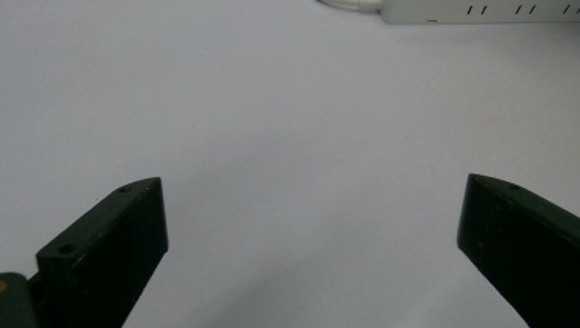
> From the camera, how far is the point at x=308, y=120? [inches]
8.1 in
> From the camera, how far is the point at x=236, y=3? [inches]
12.0 in
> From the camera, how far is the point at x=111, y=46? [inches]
9.8 in
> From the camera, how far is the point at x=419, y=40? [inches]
10.9 in
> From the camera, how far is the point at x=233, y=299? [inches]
5.3 in
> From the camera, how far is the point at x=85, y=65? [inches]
9.2 in
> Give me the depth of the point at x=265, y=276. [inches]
5.6 in
